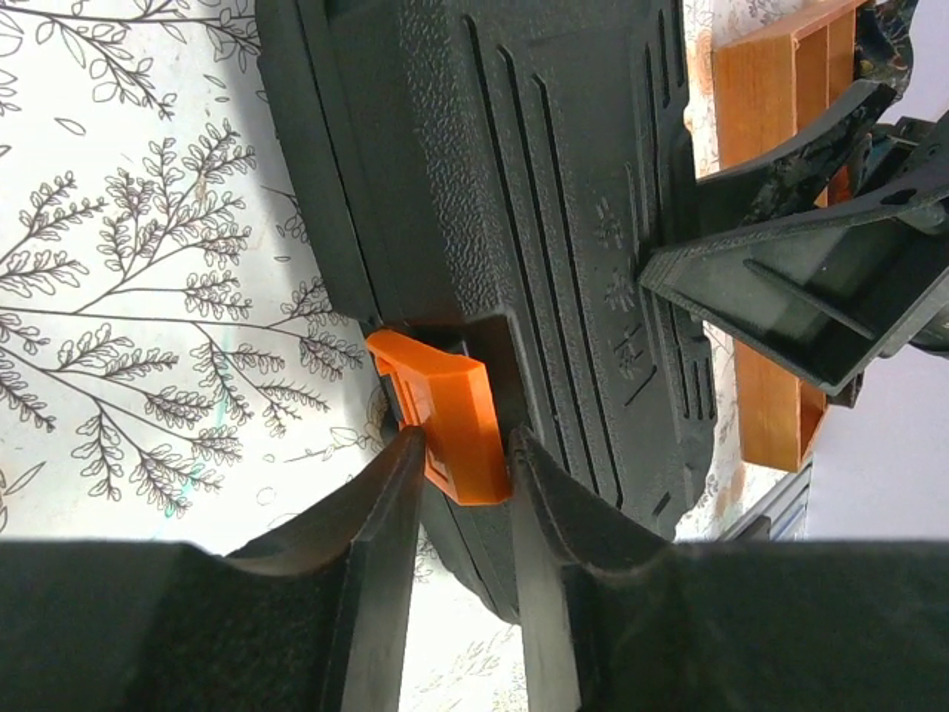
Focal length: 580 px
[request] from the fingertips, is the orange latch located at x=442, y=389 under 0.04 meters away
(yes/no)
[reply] Yes.
